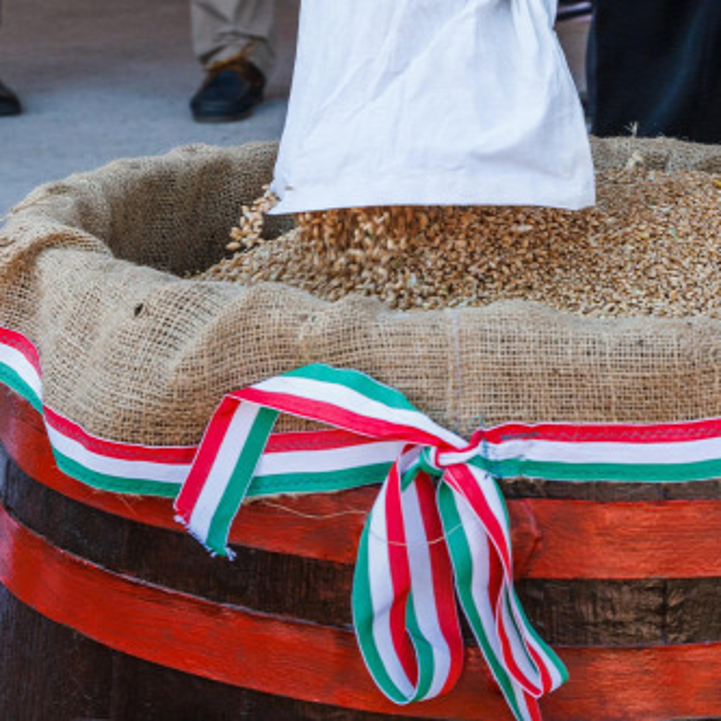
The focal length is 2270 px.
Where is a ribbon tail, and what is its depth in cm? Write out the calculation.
Position in the image: (405, 594)
Endpoints: (397, 462), (414, 700)
Span in the image = √((414 - 397)² + (700 - 462)²) = 239 px
Actual span ≈ 14.2 cm
Depth = focal length · actual span / span in the image = 2270 · 14.2 / 239 = 134.9 cm
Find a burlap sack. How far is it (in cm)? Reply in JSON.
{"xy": [496, 356], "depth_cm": 135.3}
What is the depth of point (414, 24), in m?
1.652
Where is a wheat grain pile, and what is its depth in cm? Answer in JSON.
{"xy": [622, 254], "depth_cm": 170.7}
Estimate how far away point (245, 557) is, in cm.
137.7
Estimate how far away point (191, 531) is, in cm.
136.2
